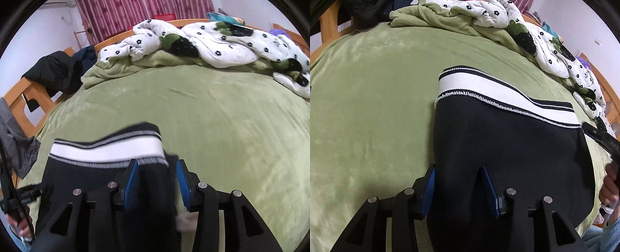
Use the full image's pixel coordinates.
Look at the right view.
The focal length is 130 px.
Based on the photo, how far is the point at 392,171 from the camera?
0.412 ft

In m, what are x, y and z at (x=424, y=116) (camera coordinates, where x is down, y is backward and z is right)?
(-0.014, -0.182, -0.059)

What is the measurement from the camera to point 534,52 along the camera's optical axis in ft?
1.744

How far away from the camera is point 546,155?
0.149m

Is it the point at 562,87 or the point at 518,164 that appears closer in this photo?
the point at 518,164

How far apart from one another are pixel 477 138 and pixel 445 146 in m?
0.031

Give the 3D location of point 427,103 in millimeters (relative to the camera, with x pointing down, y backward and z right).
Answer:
(-36, -197, -60)

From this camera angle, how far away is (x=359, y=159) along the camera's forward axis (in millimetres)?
117

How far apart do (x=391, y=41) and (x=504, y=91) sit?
411 mm

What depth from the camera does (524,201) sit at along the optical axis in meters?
0.061

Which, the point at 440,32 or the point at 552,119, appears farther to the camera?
the point at 440,32

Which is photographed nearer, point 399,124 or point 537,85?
point 399,124

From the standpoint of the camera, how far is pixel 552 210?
5.0cm

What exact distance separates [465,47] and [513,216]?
456 millimetres

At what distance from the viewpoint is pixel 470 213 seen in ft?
0.299

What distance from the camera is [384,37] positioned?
326 millimetres

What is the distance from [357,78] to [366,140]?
0.164 meters
